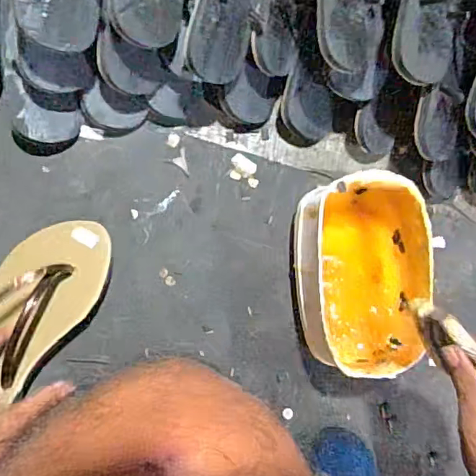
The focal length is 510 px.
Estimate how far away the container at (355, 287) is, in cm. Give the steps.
Edge pixels: (365, 169), (365, 379)
Actual size ≈ 22.7 cm
Size in the image = 379 - 169 = 210 px
Distance = focal length * actual size / size in the image = 510 * 22.7 / 210 = 55.1 cm
